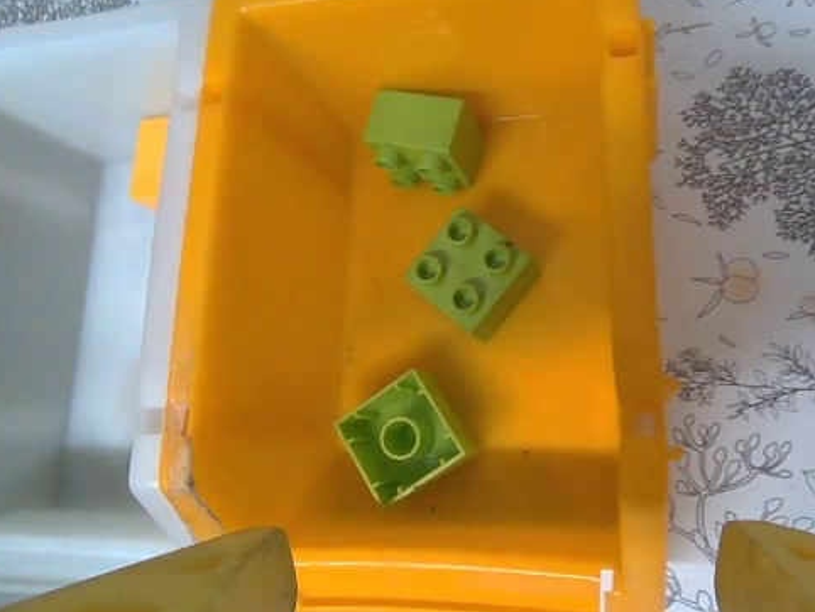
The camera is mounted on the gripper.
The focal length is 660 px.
### As seen in the frame, should the green brick @ [403, 438] be carried up or down to reach the green lego @ [426, 139]?
up

### With the green lego @ [426, 139] as the goal, is the required motion of the orange bin @ [298, 313] to the left or to the right in the image?
right

### Is the green brick @ [403, 438] horizontally offset to the right of the gripper?
no

